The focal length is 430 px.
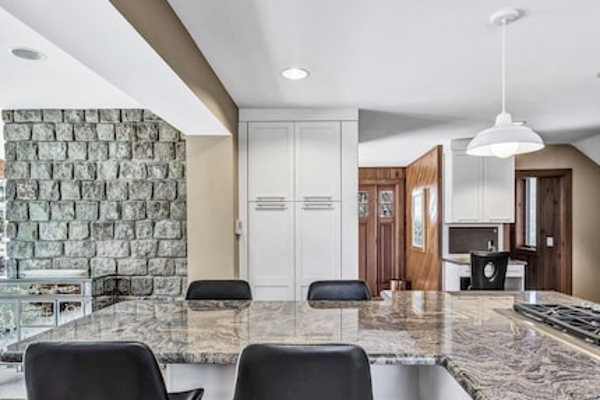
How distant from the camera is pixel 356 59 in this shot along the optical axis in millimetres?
2705

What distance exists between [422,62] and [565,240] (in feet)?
12.8

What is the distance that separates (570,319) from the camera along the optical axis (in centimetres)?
150

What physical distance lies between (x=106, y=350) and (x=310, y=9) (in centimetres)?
171

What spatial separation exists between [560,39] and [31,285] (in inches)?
158

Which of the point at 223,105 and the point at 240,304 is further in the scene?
the point at 223,105

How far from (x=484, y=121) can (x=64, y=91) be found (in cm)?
373

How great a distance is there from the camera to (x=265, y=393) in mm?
1135

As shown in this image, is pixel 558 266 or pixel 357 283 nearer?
pixel 357 283

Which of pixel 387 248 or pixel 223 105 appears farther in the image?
pixel 387 248

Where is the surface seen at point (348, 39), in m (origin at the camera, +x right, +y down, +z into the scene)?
(0.27, -0.88, 2.42)

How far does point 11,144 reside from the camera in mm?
3881

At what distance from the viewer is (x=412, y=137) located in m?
4.91

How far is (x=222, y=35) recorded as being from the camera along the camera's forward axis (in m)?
2.37

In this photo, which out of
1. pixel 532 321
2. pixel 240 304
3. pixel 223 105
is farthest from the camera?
pixel 223 105

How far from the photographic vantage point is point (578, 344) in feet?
4.07

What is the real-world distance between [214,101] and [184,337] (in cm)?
184

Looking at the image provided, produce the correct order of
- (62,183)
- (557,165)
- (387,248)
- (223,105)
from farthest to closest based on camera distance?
(387,248) > (557,165) > (62,183) > (223,105)

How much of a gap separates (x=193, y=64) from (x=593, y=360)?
2.29 metres

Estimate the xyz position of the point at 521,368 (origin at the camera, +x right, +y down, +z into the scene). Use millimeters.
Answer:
(566, 433, 1038)

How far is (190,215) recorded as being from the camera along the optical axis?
3.51 m

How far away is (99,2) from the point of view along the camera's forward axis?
1.48 metres

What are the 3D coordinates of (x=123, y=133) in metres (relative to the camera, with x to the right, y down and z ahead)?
(-1.54, -0.58, 3.85)
